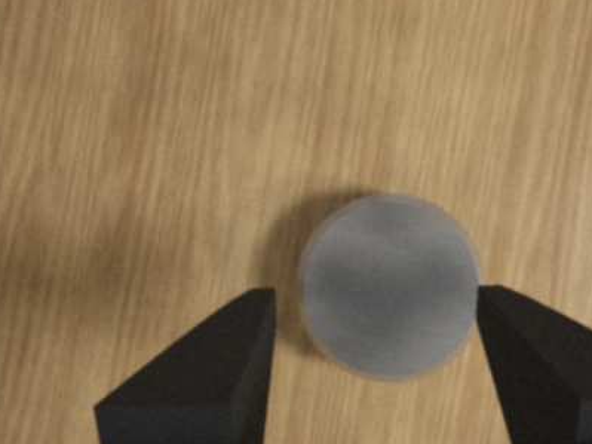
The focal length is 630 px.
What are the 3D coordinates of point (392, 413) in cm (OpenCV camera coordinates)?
(4.8, 9.5, 31.2)

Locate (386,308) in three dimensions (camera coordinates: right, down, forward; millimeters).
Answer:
(40, 38, 277)

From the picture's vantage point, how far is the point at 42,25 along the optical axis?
334mm

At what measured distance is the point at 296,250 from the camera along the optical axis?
318 mm

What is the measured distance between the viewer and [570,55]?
0.30 meters

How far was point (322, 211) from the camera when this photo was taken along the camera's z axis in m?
0.32

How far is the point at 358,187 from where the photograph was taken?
31.3cm

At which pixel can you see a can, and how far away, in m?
[390, 287], 0.277 m

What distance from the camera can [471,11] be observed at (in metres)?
0.30

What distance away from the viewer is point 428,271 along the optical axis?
0.900ft

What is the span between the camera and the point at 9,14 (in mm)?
337

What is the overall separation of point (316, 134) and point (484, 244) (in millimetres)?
99

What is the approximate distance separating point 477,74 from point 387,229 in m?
0.09
